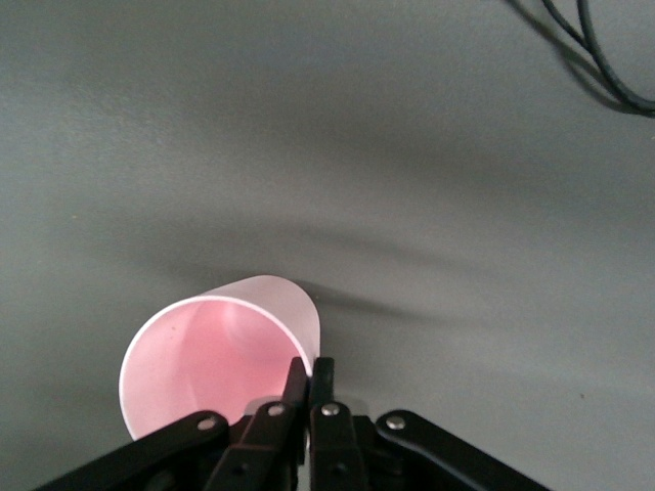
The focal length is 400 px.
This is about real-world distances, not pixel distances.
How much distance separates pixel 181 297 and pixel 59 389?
0.103m

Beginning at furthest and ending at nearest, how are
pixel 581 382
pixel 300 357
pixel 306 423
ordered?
pixel 581 382
pixel 300 357
pixel 306 423

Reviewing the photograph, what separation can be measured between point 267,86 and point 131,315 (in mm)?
160

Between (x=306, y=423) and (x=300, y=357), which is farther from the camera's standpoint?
(x=300, y=357)

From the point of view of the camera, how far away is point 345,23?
217mm

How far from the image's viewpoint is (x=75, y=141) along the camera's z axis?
0.232 meters

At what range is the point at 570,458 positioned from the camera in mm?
239

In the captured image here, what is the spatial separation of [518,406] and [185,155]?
24.8cm

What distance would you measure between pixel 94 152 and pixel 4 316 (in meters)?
0.120

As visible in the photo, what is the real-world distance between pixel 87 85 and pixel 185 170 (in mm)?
75

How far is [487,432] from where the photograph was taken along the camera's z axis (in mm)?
240

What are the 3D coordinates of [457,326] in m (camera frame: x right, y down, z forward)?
(0.075, 0.047, 0.234)

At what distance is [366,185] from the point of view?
227 millimetres

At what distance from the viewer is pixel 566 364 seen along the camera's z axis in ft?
0.764

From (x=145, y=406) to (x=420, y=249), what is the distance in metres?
0.158

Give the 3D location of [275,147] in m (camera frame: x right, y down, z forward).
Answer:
(-0.031, -0.057, 0.227)

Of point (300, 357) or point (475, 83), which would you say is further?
point (475, 83)

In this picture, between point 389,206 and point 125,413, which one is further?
point 389,206

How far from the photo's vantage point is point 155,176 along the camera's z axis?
23.2cm

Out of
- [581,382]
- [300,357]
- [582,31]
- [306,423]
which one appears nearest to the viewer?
[306,423]

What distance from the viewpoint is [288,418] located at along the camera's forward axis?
0.385 ft

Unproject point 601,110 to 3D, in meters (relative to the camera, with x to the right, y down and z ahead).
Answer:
(0.149, -0.075, 0.216)

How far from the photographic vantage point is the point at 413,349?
23.6 centimetres
